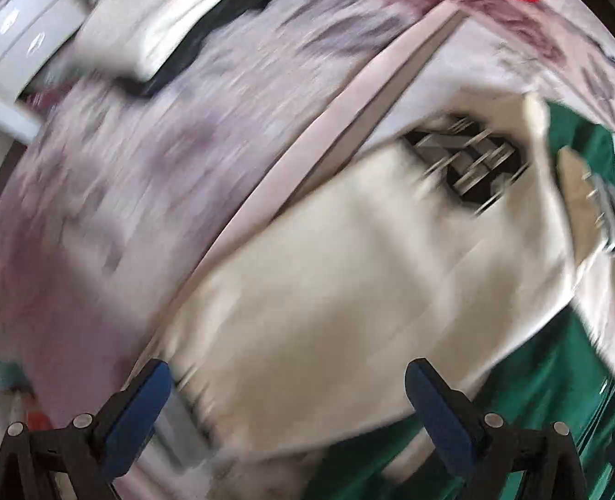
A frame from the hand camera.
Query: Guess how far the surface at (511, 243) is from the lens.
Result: About 19 centimetres
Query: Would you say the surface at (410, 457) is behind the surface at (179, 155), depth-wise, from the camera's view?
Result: No
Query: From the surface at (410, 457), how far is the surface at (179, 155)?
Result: About 36 centimetres
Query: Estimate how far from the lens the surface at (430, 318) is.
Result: About 20 centimetres
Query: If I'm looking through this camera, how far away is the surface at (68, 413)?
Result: About 19 centimetres
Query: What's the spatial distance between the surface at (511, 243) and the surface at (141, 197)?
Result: About 35 centimetres
